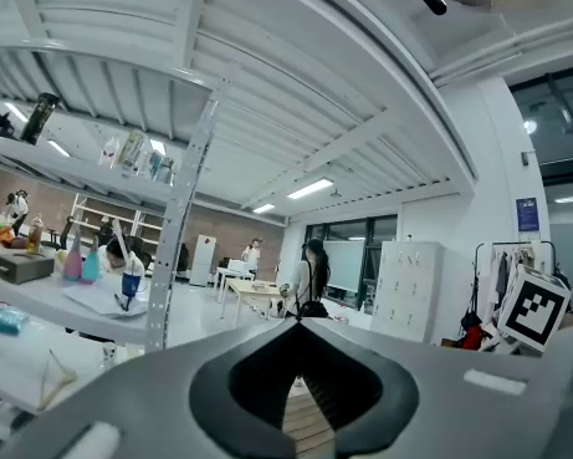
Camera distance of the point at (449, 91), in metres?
2.465 m.
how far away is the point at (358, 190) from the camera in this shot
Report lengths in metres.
3.670 m.
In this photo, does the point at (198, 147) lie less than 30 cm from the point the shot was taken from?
No.
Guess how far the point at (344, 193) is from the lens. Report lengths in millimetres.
3883 mm.
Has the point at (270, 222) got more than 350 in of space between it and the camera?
No.
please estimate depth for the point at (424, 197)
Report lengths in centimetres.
276.9 cm.
